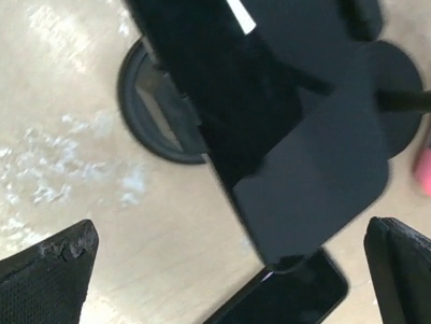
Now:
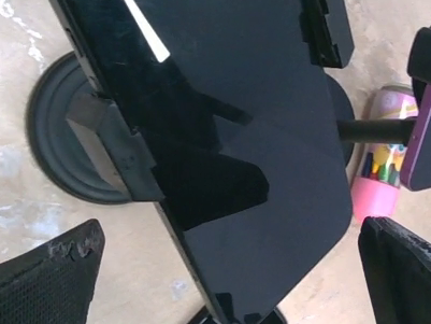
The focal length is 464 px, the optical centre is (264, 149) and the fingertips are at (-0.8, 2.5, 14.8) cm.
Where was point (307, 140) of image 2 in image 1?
[342, 109]
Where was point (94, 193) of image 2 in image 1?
[172, 153]
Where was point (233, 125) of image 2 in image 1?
[271, 93]
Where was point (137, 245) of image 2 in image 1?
[209, 202]
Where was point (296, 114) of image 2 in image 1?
[330, 85]
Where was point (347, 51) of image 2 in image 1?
[377, 26]
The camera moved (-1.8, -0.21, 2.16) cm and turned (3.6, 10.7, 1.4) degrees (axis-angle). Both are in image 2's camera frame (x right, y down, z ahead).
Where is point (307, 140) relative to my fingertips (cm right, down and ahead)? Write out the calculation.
In image 1: (342, 109)
Lens distortion: small
Corrected for the turn = (342, 109) rotated by (-3.6, -10.7, -1.4) degrees = (254, 138)
Shift in x = 254 - 307 = -53 px
Pixels from centre = 254 - 264 = -10 px
Depth = (focal length * move right - pixels from centre * move ahead) / shift = (464 * (-1.8) - (-10) * 2.16) / (-53) = (-835.2 - (-21.6)) / (-53) = -813.6 / (-53) = 15.4 cm
Right of the camera = (x - centre x) * depth / focal length = (307 - 264) * 15.4 / 464 = 1.4 cm
Down from the camera = (y - centre y) * depth / focal length = (140 - 149) * 15.4 / 464 = -0.3 cm
From the fingertips = (right, down, depth) - fingertips = (1.4, -0.3, 15.4) - (-0.8, 2.5, 14.8) = (2.2, -2.8, 0.6) cm
Is that point where the fingertips would close? no
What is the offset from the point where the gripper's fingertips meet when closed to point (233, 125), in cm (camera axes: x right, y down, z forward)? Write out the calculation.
In image 1: (271, 93)
Lens distortion: small
Corrected for the turn = (271, 93) rotated by (-3.6, -10.7, -1.4) degrees = (183, 123)
Shift in x = 183 - 233 = -50 px
Pixels from centre = 183 - 264 = -81 px
Depth = (focal length * move right - pixels from centre * move ahead) / shift = (464 * (-1.8) - (-81) * 2.16) / (-50) = (-835.2 - (-174.96)) / (-50) = -660.24 / (-50) = 13.2 cm
Right of the camera = (x - centre x) * depth / focal length = (233 - 264) * 13.2 / 464 = -0.9 cm
Down from the camera = (y - centre y) * depth / focal length = (125 - 149) * 13.2 / 464 = -0.7 cm
From the fingertips = (right, down, depth) - fingertips = (-0.9, -0.7, 13.2) - (-0.8, 2.5, 14.8) = (-0.1, -3.2, -1.6) cm
Is that point where the fingertips would close? no
